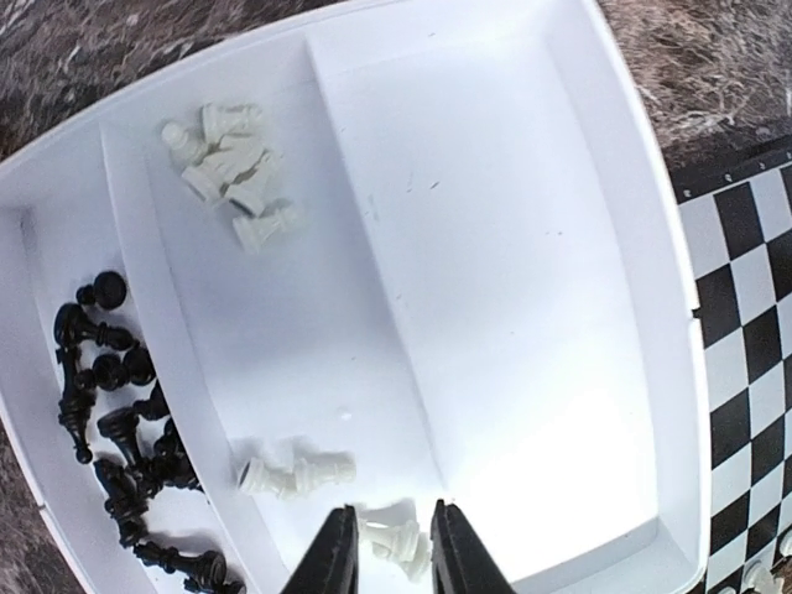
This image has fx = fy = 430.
how far is the white tray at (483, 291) off the gripper line vertically in the hand cam
Options: up by 0.025 m | down by 0.025 m
up by 0.025 m
how far is the small white pawn at (220, 120) off the gripper line vertically in the hand cam
Options: up by 0.090 m | down by 0.090 m
up by 0.090 m
Looking at the gripper, is the white tray off to its left or its right?
Options: left | right
right
Give the along-axis distance from the fingertip plane to the small white pawn at (220, 120).
Options: 0.030 m | 0.053 m | 0.017 m | 0.094 m
0.094 m
Would a 0.04 m advance of the TCP along its approach vector fall short of the white tray?
Options: No | Yes
Yes
Compute the lateral displacement of the small white pawn at (220, 120) from the center of the fingertips.
Options: right by 0.065 m | left by 0.065 m
left by 0.065 m
